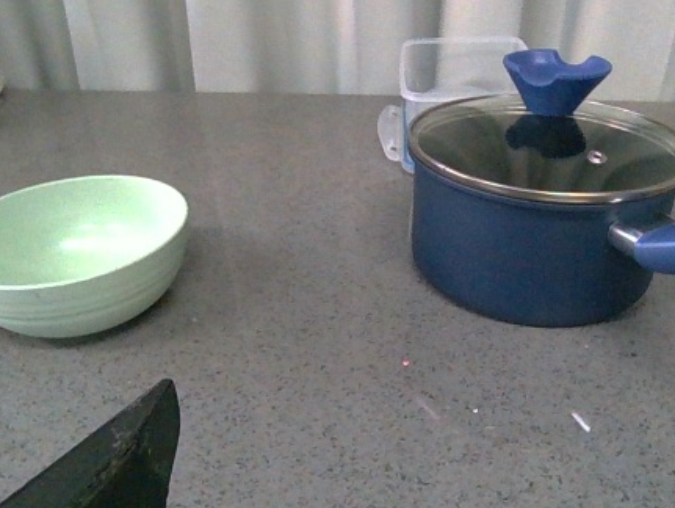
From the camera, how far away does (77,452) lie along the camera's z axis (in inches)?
3.19

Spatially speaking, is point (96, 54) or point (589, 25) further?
point (96, 54)

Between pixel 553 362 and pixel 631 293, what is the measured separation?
0.068 meters

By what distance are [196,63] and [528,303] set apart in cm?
57.3

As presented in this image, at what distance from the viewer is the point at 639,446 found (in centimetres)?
28.1

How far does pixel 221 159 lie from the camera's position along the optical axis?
1.980 feet

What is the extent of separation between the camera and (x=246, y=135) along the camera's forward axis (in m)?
0.657

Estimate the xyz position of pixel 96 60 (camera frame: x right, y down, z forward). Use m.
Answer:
(-0.302, -0.243, 0.797)

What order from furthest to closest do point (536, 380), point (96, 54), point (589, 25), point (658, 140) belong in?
point (96, 54) > point (589, 25) > point (658, 140) > point (536, 380)

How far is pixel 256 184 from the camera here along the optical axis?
55.0 centimetres

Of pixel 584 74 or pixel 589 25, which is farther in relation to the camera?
pixel 589 25

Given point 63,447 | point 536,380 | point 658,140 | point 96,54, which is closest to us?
point 63,447

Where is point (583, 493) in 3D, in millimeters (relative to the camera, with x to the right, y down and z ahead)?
(106, 103, 261)

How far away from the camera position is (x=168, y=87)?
32.39 inches

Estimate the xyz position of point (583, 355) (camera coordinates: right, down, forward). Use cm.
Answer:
(13.6, 5.6, 33.8)

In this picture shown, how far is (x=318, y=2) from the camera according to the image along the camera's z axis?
0.735 meters

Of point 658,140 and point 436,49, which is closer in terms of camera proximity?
point 658,140

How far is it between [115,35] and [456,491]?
0.705m

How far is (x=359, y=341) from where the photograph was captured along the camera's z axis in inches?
14.05

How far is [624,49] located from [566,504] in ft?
2.008

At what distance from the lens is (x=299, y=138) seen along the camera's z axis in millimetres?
643

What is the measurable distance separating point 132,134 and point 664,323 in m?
0.542
